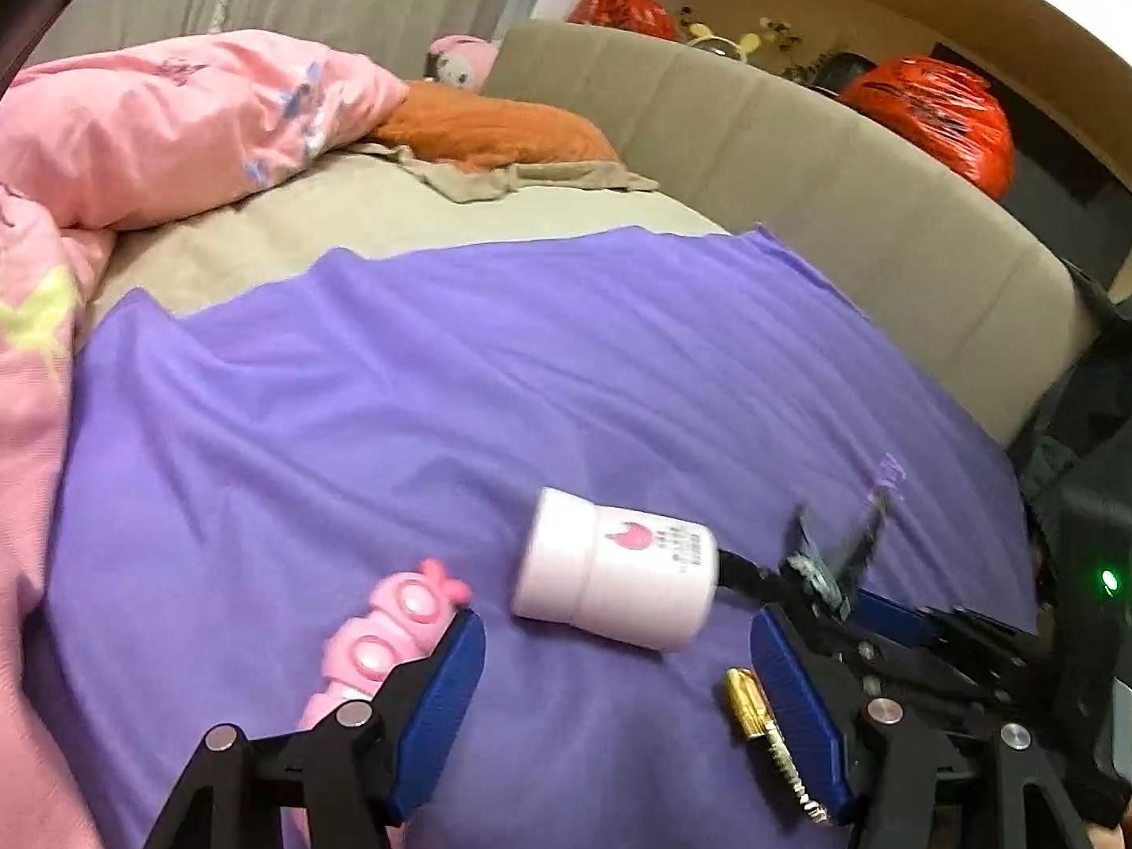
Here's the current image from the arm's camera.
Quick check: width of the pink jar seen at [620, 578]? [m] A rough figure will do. 0.05 meters.
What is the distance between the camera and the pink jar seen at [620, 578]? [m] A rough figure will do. 0.16 meters.
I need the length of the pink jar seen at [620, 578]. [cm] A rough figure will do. 7 centimeters.
